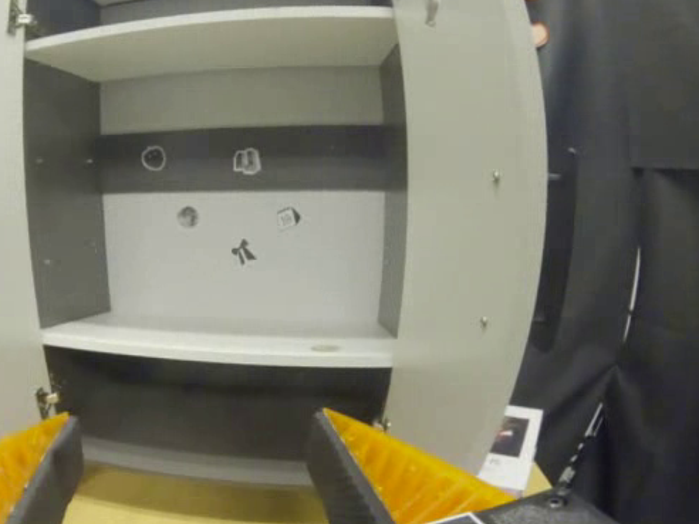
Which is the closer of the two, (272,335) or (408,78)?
(408,78)

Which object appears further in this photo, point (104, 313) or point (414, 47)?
point (104, 313)

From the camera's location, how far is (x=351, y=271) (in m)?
0.90

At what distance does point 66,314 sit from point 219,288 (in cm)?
31.9

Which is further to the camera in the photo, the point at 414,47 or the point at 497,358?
the point at 414,47

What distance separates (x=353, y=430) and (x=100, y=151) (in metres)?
0.83

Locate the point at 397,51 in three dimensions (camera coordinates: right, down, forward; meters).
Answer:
(0.090, -0.331, 0.594)

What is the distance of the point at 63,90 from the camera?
568mm

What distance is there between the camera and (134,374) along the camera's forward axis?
0.79 meters

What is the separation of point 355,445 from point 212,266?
776 millimetres

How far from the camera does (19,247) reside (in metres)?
0.46

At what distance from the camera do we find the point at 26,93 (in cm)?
45.0

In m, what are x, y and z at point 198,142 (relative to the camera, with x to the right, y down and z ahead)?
(-0.274, -0.256, 0.794)

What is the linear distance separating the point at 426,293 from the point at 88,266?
602mm

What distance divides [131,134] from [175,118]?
0.09 m

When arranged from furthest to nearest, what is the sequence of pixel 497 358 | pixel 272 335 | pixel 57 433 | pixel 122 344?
1. pixel 272 335
2. pixel 122 344
3. pixel 497 358
4. pixel 57 433

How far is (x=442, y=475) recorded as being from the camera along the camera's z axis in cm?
11.0

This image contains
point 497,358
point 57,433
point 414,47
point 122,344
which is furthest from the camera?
point 122,344

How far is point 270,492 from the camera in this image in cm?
73.9

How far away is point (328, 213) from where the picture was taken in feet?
2.83

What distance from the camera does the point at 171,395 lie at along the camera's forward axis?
0.79 metres

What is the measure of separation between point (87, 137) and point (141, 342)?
44.6cm

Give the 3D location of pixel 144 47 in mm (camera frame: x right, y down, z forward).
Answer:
(-253, -333, 506)
